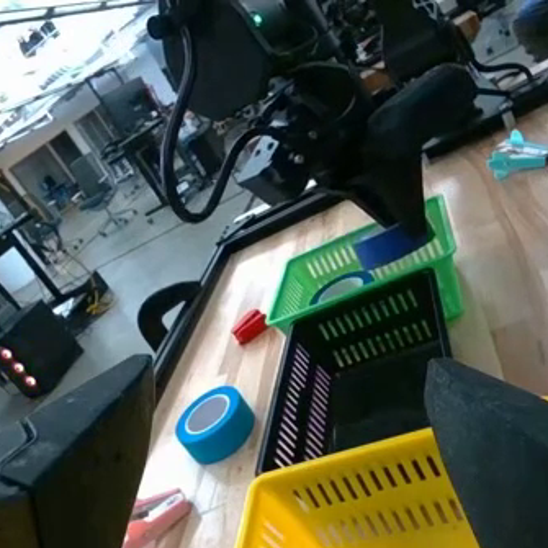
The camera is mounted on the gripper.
jaw alignment to the blue tape roll at pixel x=216, y=422:
Left by 3.5 centimeters / down by 17.3 centimeters.
the blue tape roll at pixel x=216, y=422 forward offset from the gripper tips along the gripper's axis:
25.4 centimeters.
lateral move to align with the green basket at pixel x=326, y=262:
Right by 6.2 centimeters.
remaining stroke from the gripper tips to the green basket at pixel x=326, y=262:
38.3 centimeters.
